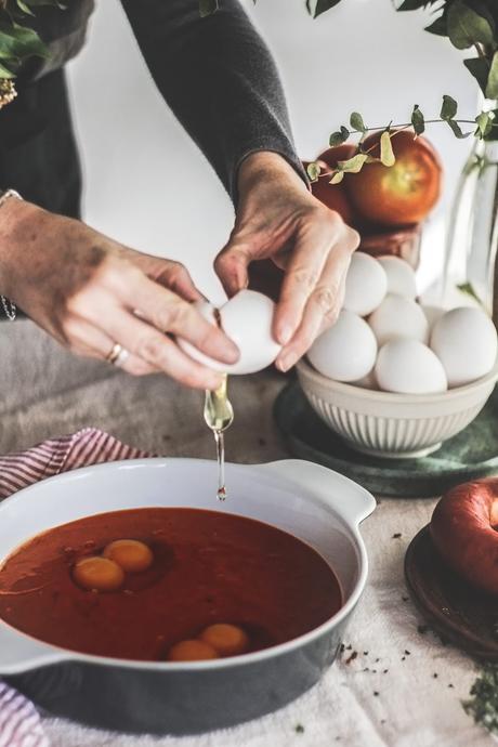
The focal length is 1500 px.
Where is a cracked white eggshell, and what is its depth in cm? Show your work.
Location: (240, 331)
Opposite edges: (205, 365), (273, 302)
Apparent span = √((273 - 205)² + (365 - 302)²) = 93 px
True span ≈ 5.2 cm
Distance from the camera = focal length × true span / apparent span = 1500 × 5.2 / 93 = 83.9 cm
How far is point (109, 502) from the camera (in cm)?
91.3
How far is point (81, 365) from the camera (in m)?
1.16
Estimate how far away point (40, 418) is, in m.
1.11
